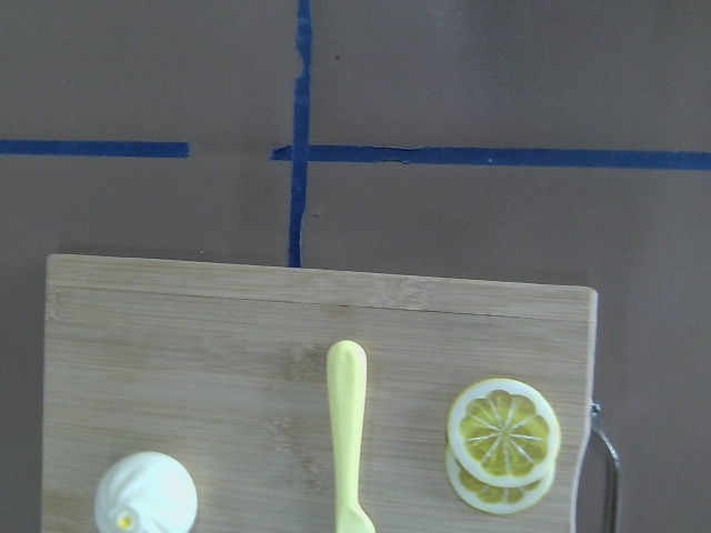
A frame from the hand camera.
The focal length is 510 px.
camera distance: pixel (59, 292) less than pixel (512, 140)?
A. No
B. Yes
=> A. No
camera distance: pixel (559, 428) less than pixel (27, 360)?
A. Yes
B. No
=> A. Yes
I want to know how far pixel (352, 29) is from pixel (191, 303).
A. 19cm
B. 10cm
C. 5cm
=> A. 19cm
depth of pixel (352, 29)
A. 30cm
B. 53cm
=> A. 30cm
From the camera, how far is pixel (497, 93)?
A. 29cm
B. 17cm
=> A. 29cm
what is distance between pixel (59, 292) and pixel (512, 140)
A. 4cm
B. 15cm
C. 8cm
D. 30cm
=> D. 30cm
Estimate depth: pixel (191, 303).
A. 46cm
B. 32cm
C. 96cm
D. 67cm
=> B. 32cm
